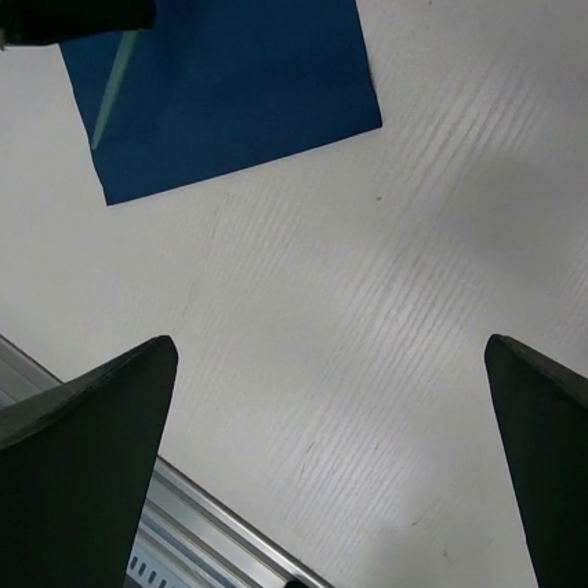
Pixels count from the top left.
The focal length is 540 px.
Should the camera swing right or left to carry the spoon at pixel x=126, y=53 away from the centre of the view? right
Nudging the spoon at pixel x=126, y=53 sideways with fingers on its right side in the camera's view: away from the gripper or toward the gripper? away from the gripper
